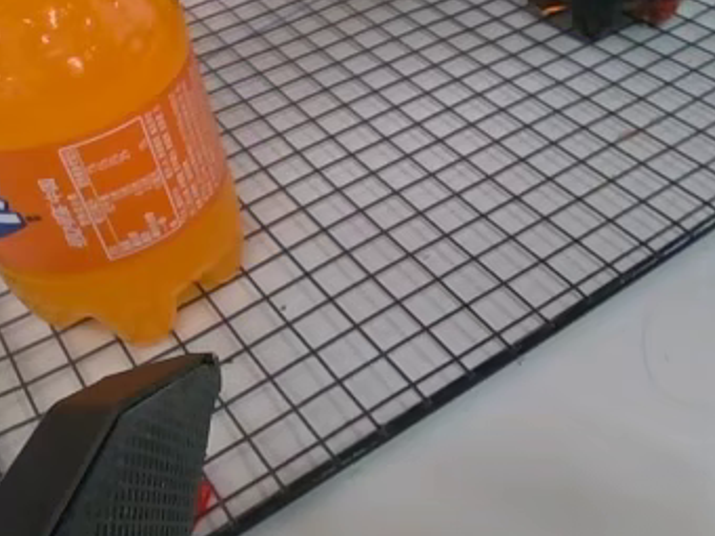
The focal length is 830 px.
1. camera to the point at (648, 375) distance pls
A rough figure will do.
roughly 19 centimetres
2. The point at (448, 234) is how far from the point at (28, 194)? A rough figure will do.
roughly 11 centimetres
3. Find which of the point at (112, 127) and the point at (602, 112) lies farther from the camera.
the point at (602, 112)
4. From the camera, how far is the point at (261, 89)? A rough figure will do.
roughly 29 centimetres
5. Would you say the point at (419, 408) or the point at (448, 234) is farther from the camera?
the point at (448, 234)
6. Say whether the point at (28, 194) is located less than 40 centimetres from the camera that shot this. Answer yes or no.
yes
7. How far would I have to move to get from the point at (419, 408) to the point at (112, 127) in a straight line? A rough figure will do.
roughly 9 centimetres
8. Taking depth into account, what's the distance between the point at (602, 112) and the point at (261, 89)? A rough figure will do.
roughly 12 centimetres
